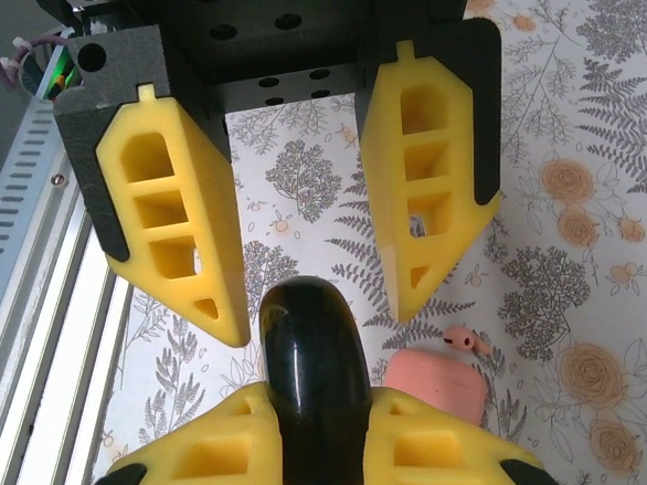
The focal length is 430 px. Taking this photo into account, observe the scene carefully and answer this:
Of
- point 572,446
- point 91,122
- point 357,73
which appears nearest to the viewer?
point 91,122

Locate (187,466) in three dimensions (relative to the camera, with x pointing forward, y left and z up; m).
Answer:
(0.065, 0.021, -0.034)

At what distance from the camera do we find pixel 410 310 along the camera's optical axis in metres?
0.11

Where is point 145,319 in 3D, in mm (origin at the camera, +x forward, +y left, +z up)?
(292, 122, -53)

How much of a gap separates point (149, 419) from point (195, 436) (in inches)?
8.96

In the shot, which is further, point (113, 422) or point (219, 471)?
point (113, 422)

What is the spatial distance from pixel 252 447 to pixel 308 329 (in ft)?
0.08

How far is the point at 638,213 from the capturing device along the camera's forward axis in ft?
1.06

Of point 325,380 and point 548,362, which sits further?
point 548,362

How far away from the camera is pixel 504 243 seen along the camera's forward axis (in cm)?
31.5

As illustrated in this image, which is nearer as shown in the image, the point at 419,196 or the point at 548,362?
the point at 419,196

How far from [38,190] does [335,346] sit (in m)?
0.35

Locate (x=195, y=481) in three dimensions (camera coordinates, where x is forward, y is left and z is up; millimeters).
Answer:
(58, 18, -33)

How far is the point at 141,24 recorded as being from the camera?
96 mm

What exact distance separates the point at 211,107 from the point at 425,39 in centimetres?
6.2

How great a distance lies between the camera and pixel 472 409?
0.819ft

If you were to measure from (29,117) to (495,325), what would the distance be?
41.2 centimetres

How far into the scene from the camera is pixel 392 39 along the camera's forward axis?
0.09 metres

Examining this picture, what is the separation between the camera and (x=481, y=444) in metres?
0.07

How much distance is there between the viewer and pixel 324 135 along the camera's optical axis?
0.36 metres

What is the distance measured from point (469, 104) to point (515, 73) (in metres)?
0.34

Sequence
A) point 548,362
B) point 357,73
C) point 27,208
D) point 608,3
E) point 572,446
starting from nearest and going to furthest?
point 357,73 → point 572,446 → point 548,362 → point 27,208 → point 608,3

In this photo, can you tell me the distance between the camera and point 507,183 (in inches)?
13.24
